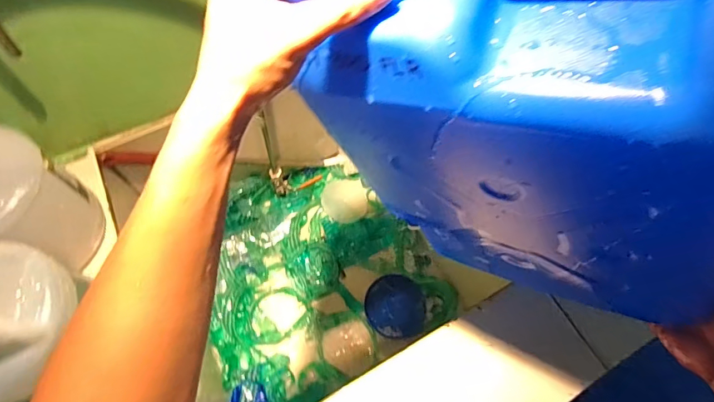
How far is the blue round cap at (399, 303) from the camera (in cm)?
89.1
